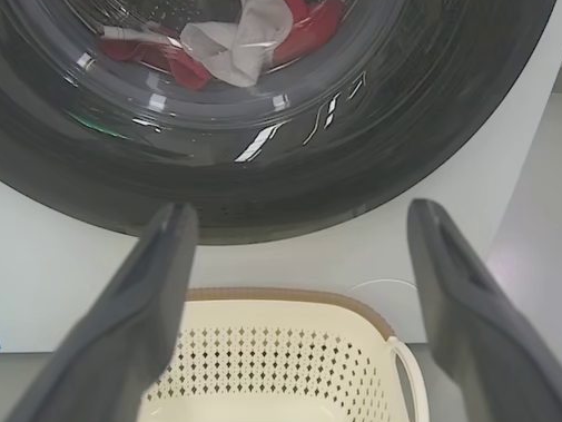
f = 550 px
* **estimated 3D distance, the surface at (237,395) to the surface at (313,350) (m):** 0.100
* **the surface at (304,410) depth (from camera) (m):** 0.599
* **relative depth the surface at (43,311) wrt the surface at (33,54) (m):** 0.184
* **measured depth of the surface at (313,350) (m):** 0.578
* **camera-to-surface at (376,12) distance (m):** 0.403
* **nearest pick (the surface at (237,395), the surface at (385,33)):** surface at (385,33)
